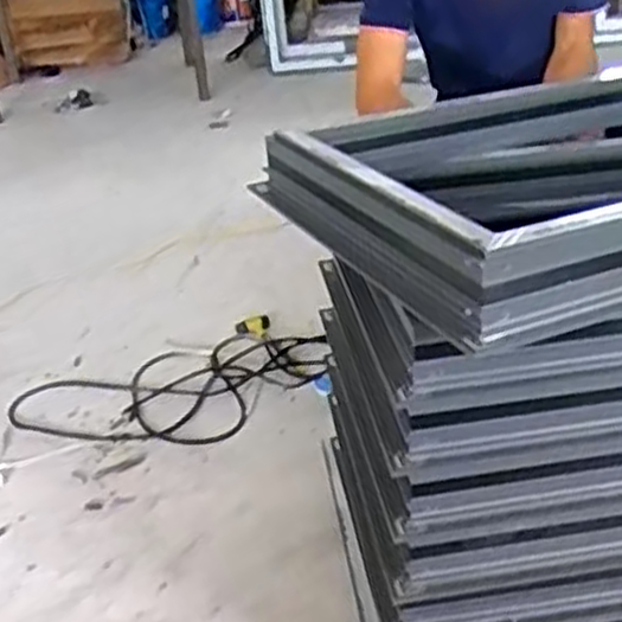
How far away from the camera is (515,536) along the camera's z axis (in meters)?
0.952

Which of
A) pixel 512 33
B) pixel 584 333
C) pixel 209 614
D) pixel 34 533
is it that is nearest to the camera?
pixel 584 333

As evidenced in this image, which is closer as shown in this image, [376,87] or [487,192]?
[487,192]

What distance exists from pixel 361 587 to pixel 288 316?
91.1 centimetres

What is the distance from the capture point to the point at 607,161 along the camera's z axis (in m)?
1.300

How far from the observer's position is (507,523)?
3.091 feet

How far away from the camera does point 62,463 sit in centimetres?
161.6

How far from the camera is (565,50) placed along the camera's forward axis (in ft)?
5.209

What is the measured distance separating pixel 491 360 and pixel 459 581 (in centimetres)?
26.9

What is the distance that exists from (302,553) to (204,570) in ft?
0.486

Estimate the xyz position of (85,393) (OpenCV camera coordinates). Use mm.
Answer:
(-445, 165, 1814)

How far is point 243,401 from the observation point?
1.775 metres

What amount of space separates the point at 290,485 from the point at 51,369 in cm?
65.7

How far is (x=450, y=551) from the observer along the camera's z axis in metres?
0.944

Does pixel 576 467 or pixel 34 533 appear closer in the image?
pixel 576 467

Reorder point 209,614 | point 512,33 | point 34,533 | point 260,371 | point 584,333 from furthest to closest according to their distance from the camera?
point 260,371 → point 512,33 → point 34,533 → point 209,614 → point 584,333

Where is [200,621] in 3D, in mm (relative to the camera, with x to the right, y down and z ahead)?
(-154, 434, 1271)

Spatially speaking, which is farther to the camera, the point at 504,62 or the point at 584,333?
the point at 504,62

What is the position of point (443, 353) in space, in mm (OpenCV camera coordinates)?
(128, 41, 864)

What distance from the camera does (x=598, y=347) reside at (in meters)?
0.860

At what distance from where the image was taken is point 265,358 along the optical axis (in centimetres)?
189.9

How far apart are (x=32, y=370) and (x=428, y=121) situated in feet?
3.541

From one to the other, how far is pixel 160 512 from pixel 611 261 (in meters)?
0.935
